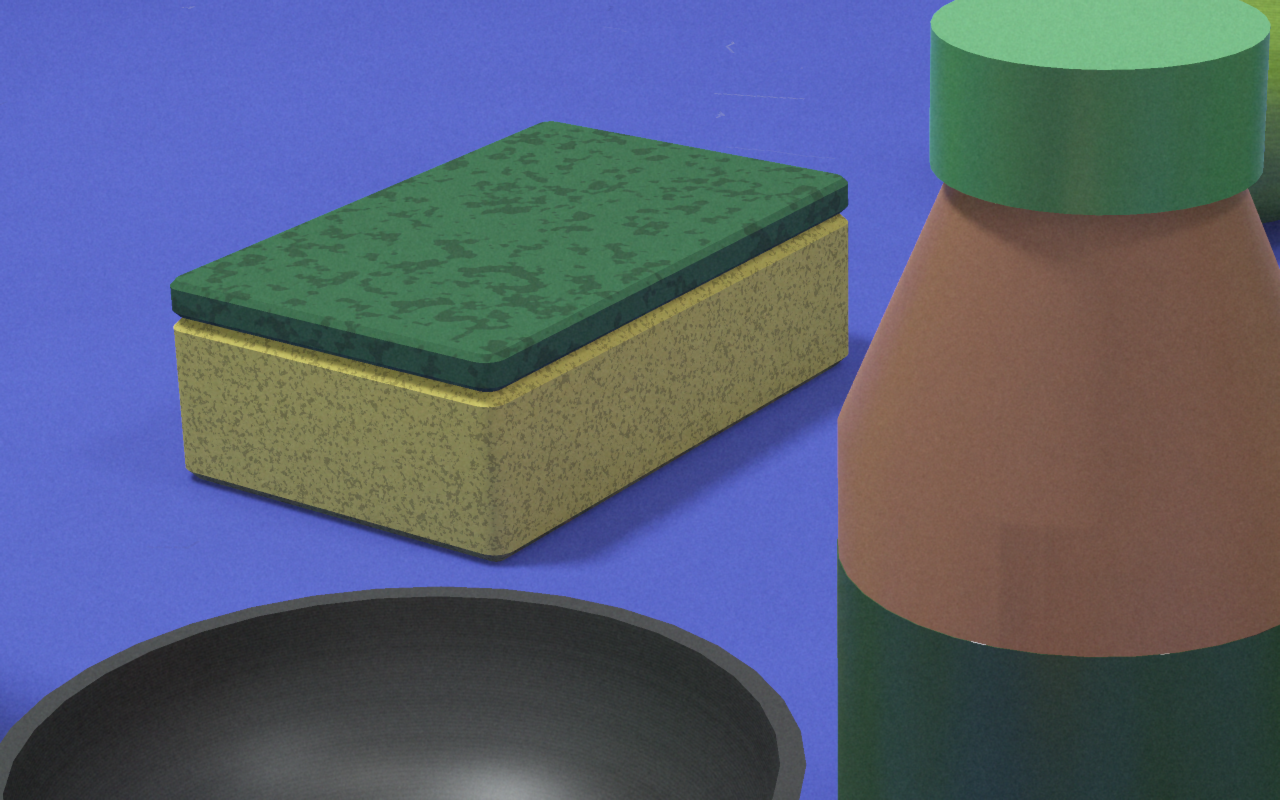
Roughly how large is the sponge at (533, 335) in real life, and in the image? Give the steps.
Physical span ≈ 11.9 cm
Edges: (200, 477), (847, 203)
Apparent span = √((847 - 200)² + (477 - 203)²) = 703 px
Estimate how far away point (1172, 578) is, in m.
0.282
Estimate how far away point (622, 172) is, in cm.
55.0
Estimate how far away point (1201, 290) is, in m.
0.281
